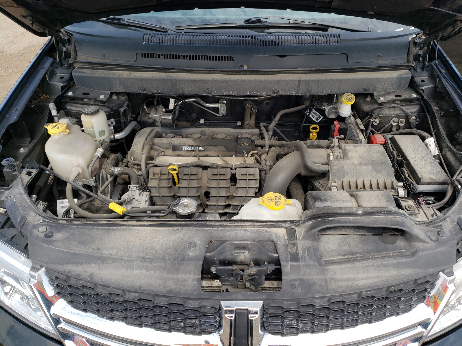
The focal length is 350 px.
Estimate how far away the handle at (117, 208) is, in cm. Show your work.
Opposite edges: (110, 202), (125, 211)
Real size ≈ 4.8 cm
Size in the image = √((125 - 110)² + (211 - 202)²) = 17 px
Depth = focal length · real size / size in the image = 350 · 4.8 / 17 = 98.8 cm
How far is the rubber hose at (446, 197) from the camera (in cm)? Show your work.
Opposite edges: (453, 186), (434, 208)
Real size ≈ 9.0 cm
Size in the image = √((453 - 434)² + (208 - 186)²) = 29 px
Depth = focal length · real size / size in the image = 350 · 9.0 / 29 = 108.6 cm
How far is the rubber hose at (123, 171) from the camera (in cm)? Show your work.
Opposite edges: (104, 164), (138, 180)
Real size ≈ 12.7 cm
Size in the image = √((138 - 104)² + (180 - 164)²) = 38 px
Depth = focal length · real size / size in the image = 350 · 12.7 / 38 = 117.0 cm
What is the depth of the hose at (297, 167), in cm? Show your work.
Opposite edges: (263, 186), (329, 150)
Real size ≈ 25.4 cm
Size in the image = √((329 - 263)² + (186 - 150)²) = 75 px
Depth = focal length · real size / size in the image = 350 · 25.4 / 75 = 118.5 cm
